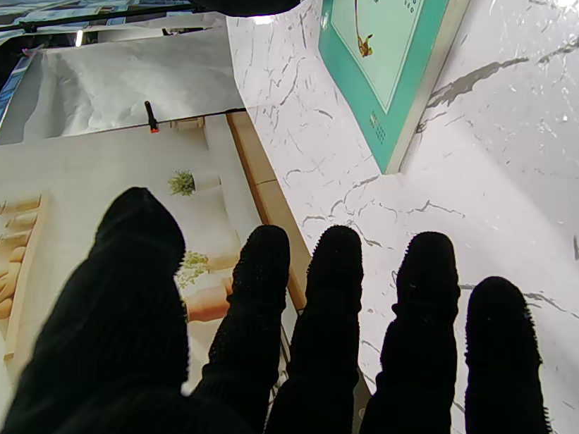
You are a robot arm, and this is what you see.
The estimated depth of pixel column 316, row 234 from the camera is 51 centimetres.
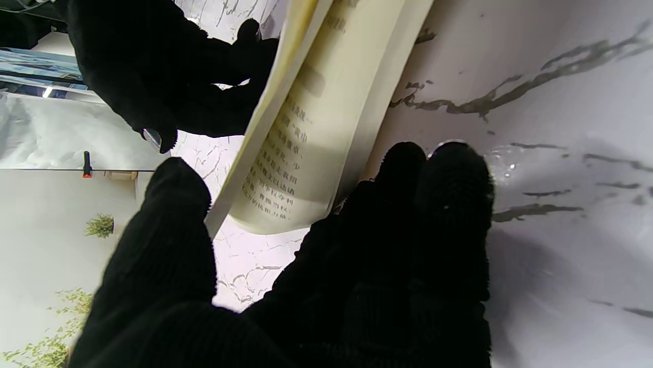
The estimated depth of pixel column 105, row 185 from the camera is 91 centimetres.
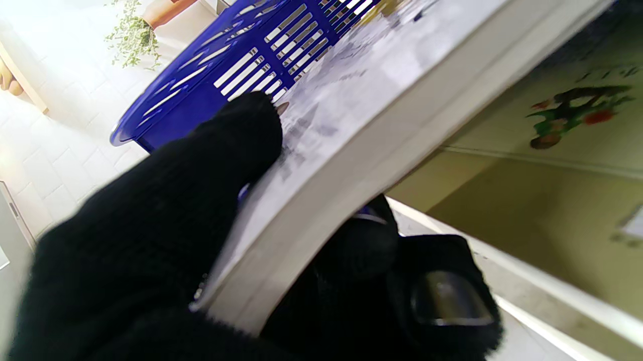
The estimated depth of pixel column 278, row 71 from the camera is 24 centimetres.
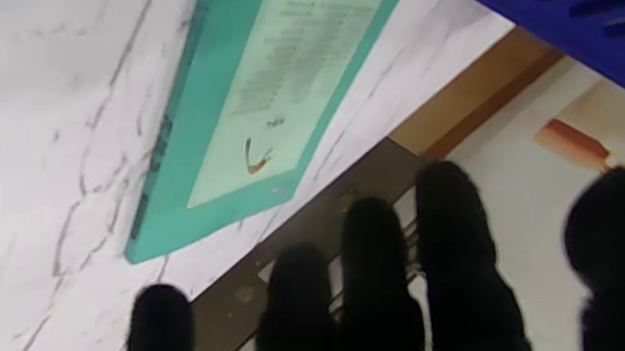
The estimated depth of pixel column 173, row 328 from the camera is 11 centimetres.
